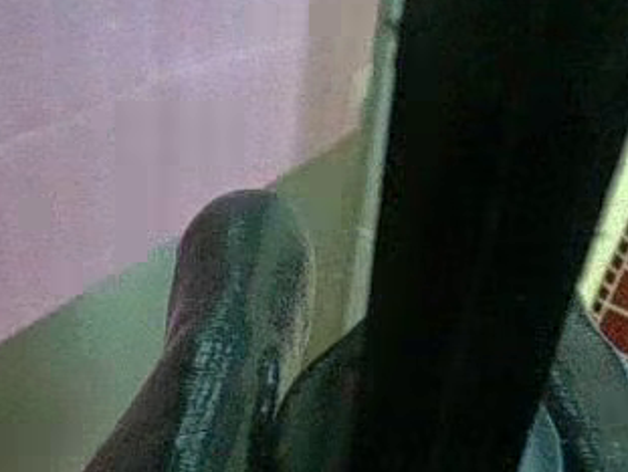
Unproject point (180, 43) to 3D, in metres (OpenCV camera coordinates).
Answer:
(-0.082, -0.119, 0.513)

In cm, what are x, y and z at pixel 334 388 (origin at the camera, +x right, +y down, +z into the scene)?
(0.2, 1.2, 6.6)

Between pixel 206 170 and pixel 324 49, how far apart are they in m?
0.148

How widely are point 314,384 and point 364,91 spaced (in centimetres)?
70.3

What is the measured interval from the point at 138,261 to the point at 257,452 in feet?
1.692

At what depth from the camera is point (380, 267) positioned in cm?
5.9

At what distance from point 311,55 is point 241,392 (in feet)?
1.962

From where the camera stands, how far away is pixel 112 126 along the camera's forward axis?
0.494 meters

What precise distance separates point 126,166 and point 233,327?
46.2 cm

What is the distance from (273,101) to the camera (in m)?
0.628

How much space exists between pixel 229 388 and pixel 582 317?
35mm

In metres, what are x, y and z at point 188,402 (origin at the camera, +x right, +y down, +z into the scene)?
(-0.010, 0.013, 0.066)

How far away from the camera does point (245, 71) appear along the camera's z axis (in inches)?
22.89

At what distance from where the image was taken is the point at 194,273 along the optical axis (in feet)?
0.285

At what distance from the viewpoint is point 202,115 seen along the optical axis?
22.13 inches

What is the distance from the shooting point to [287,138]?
2.196 feet

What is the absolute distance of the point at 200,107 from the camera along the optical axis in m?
0.557

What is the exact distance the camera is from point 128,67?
0.485 meters
